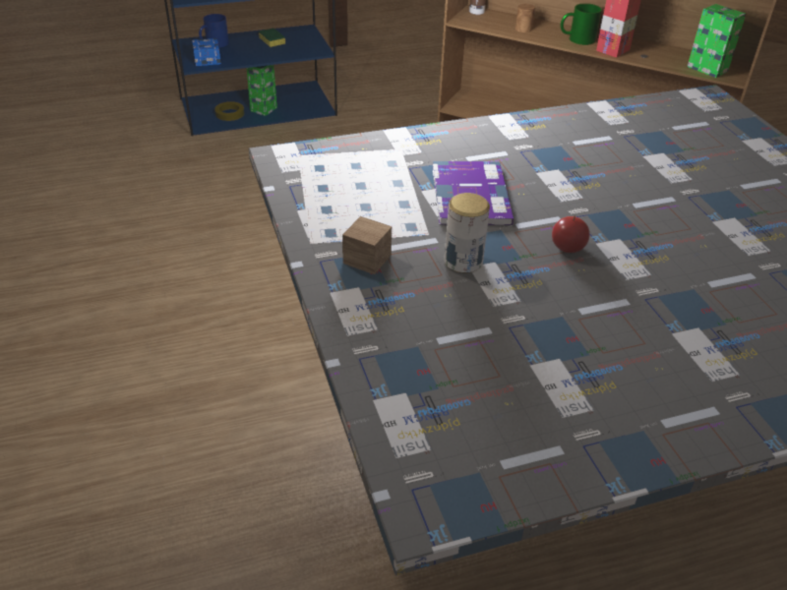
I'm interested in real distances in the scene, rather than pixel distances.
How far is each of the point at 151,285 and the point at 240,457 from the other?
70.9 cm

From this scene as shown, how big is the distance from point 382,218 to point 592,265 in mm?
381

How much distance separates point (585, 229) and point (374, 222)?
0.36 metres

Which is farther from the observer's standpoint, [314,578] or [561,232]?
[314,578]

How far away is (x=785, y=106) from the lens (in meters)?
3.31

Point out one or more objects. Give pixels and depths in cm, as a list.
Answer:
- can (466, 232): 128.0 cm
- book (475, 182): 152.6 cm

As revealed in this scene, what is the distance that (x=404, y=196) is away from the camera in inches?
59.49

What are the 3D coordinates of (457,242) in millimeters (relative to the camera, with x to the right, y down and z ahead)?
(105, -85, 1298)

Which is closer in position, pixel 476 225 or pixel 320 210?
pixel 476 225

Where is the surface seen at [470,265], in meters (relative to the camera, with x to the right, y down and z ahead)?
(0.128, -0.050, 1.324)

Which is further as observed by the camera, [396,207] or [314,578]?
[314,578]

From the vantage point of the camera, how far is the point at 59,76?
334.9 centimetres

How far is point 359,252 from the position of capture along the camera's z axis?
1.32 meters

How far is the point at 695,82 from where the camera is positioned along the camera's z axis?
2.35m

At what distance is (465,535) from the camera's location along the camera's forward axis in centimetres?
95.9

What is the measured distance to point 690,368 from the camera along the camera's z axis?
1.18 metres

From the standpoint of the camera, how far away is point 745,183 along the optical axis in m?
1.58

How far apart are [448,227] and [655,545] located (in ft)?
2.98
